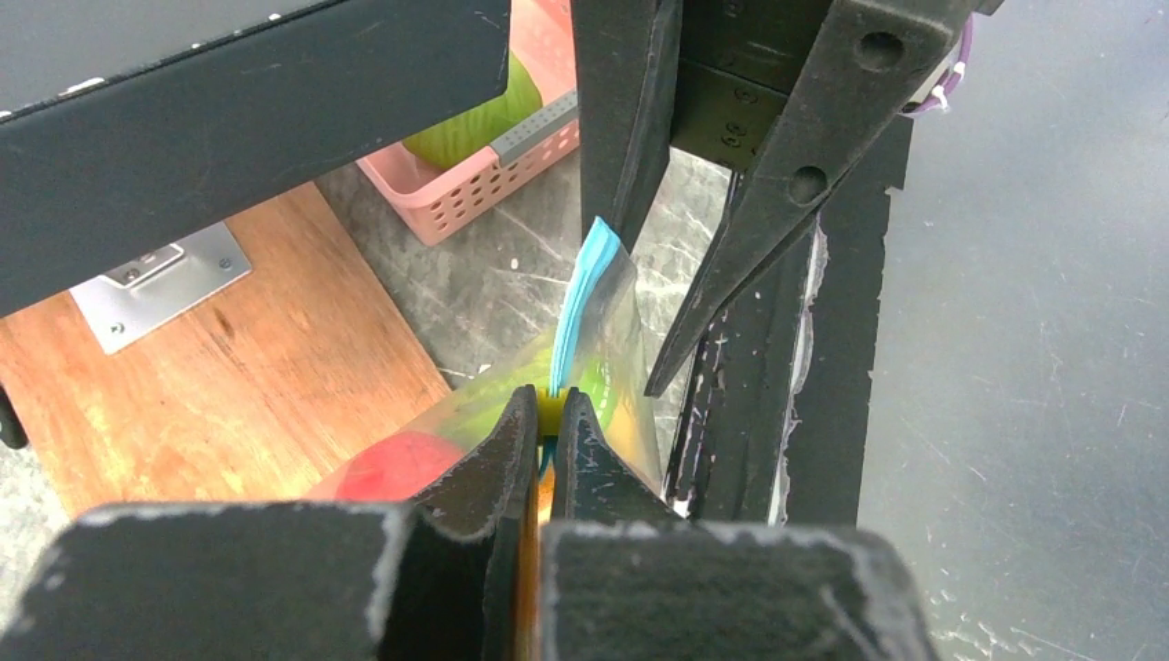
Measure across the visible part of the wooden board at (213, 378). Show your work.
Real size ≈ 22.1 cm
Edges: (41, 455), (391, 300)
Size in pixels = √((391 - 41)² + (455 - 300)²) = 383 px
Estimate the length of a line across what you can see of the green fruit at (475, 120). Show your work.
Real size ≈ 8.3 cm
Edges: (426, 162), (529, 76)
Size in pixels = √((529 - 426)² + (162 - 76)²) = 134 px
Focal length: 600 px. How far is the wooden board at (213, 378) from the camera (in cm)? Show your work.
Depth = focal length × real size / size in pixels = 600 × 22.1 / 383 = 34.6 cm
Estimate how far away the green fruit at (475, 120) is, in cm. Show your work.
Depth = focal length × real size / size in pixels = 600 × 8.3 / 134 = 37.2 cm
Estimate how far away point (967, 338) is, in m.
0.41
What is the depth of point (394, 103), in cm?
13.1
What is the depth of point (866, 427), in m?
0.39
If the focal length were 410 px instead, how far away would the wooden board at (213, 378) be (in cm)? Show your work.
Depth = focal length × real size / size in pixels = 410 × 22.1 / 383 = 23.7 cm
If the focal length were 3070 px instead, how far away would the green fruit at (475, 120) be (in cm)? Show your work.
Depth = focal length × real size / size in pixels = 3070 × 8.3 / 134 = 190.2 cm
